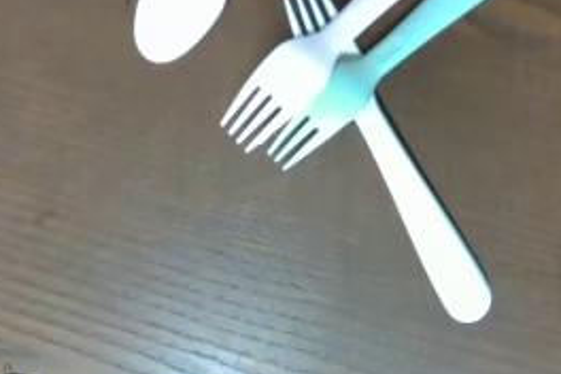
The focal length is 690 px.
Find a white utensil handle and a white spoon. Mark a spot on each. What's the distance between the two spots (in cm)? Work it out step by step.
White utensil handle: at (455, 275), depth: about 30.5 cm
White spoon: at (181, 1), depth: about 29.5 cm
Gap in the image plane: about 16.8 cm
Depth gap = 30.5 - 29.5 = 1.0 cm
Distance = sqrt(gap in the image plane^2 + depth gap^2) = sqrt(16.8^2 + 1.0^2) = 16.8 cm
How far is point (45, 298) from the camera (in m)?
0.296
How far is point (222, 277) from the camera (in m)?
0.300
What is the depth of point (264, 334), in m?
0.301
